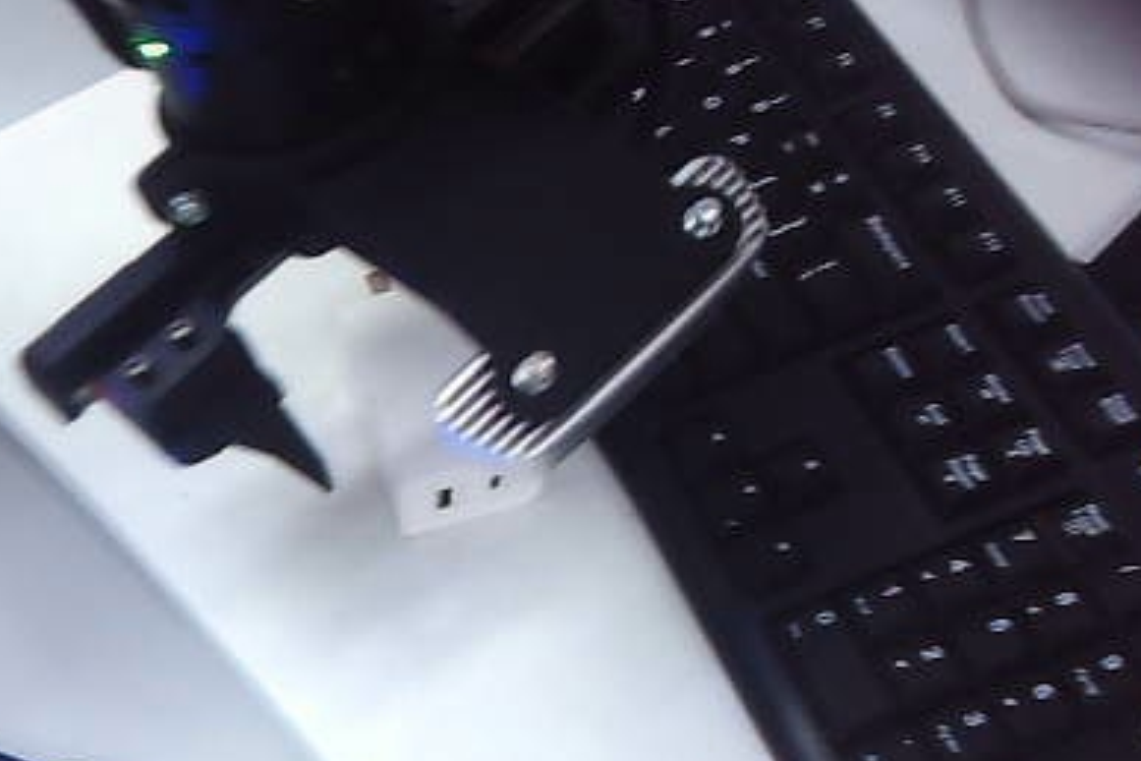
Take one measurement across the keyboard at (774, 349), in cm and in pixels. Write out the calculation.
True size ≈ 14.9 cm
Endpoints: (603, 445), (1025, 209)
Size in pixels = √((1025 - 603)² + (445 - 209)²) = 484 px
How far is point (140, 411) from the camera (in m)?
0.286
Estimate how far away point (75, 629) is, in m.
0.418
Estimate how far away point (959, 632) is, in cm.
35.1
